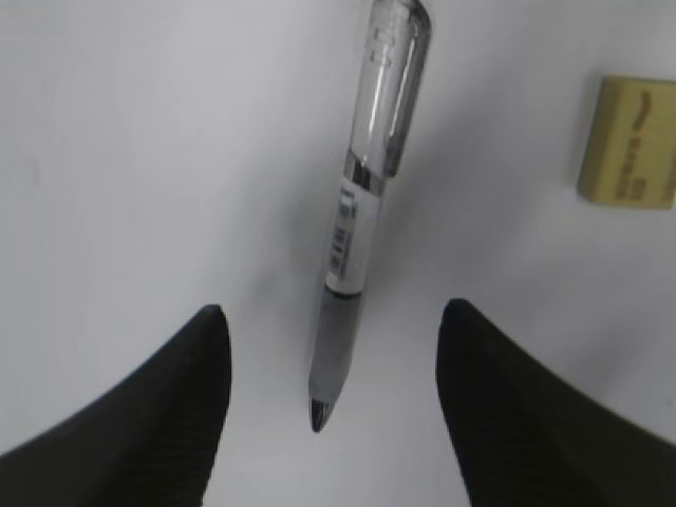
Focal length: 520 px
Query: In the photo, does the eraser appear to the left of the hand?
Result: no
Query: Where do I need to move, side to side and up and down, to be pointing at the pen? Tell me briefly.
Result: 0.7 cm right and 1.8 cm up, roughly.
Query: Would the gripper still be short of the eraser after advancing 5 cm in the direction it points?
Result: no
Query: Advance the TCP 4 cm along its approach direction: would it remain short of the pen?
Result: no
